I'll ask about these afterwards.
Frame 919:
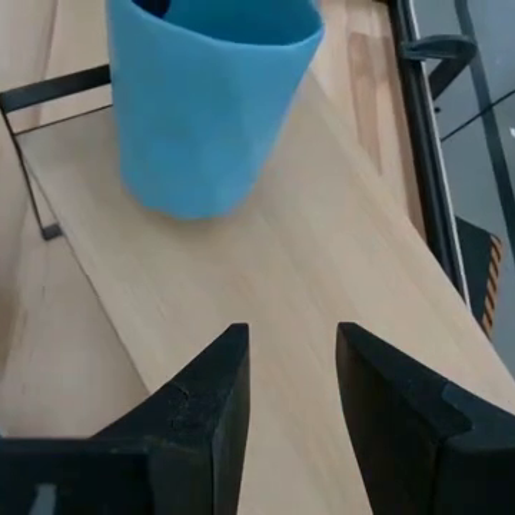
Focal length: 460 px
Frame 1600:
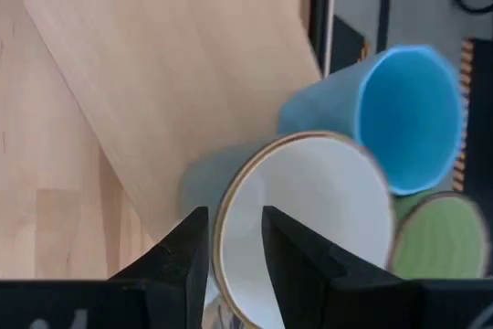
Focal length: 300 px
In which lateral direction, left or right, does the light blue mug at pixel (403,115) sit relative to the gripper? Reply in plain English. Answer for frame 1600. Right for the light blue mug at pixel (403,115).
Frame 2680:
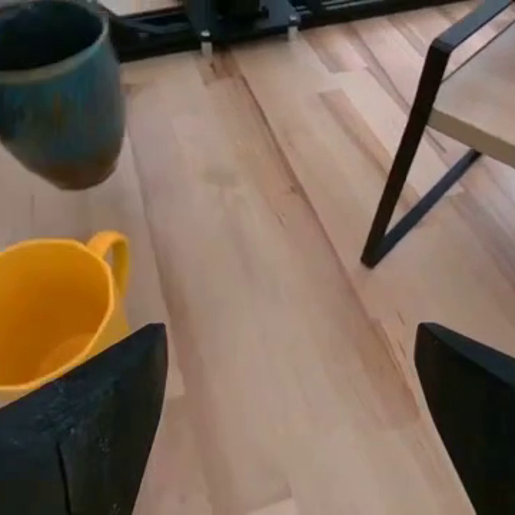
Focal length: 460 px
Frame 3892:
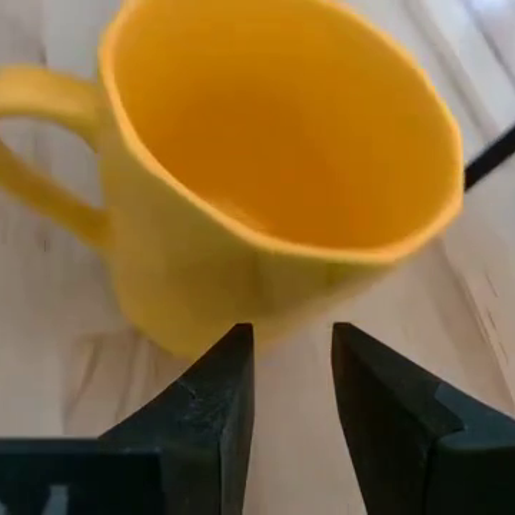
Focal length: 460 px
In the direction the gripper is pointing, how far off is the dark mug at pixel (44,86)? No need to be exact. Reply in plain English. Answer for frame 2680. Approximately 196 millimetres.
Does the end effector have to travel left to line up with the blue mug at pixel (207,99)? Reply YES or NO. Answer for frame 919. YES
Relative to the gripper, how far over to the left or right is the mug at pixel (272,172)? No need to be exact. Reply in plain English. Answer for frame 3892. Probably 4 millimetres to the left.
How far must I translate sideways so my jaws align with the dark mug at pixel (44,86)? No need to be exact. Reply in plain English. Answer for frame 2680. Maybe 135 millimetres to the left.
